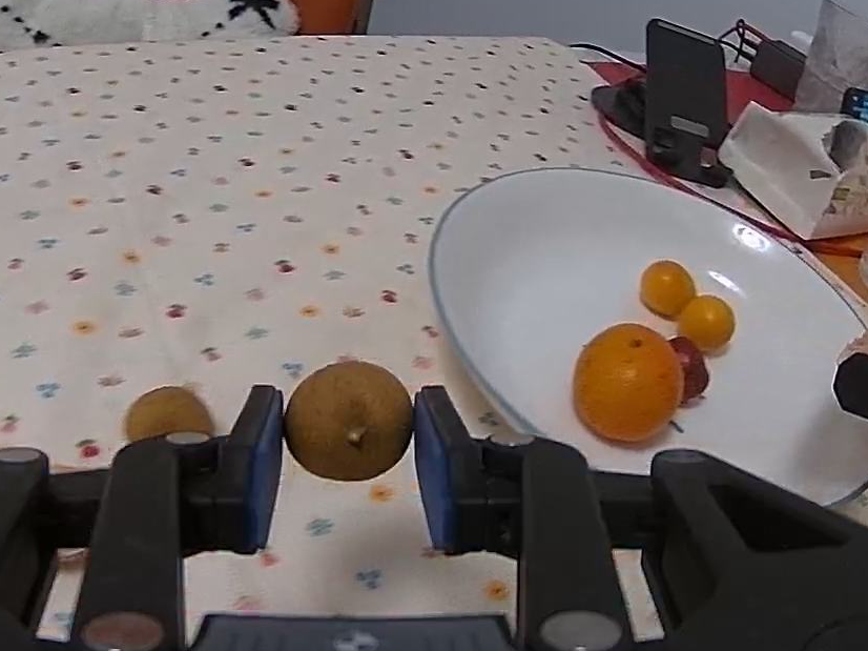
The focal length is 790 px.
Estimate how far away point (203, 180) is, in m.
0.38
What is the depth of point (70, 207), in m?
0.34
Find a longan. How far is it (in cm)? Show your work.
Pixel: (348, 419)
Edge pixels: (348, 360), (348, 482)
Size in the image = 482 - 360 = 122 px
True size ≈ 2.4 cm
Distance = focal length · true size / size in the image = 790 · 2.4 / 122 = 15.5 cm
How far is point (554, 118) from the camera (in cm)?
51.4
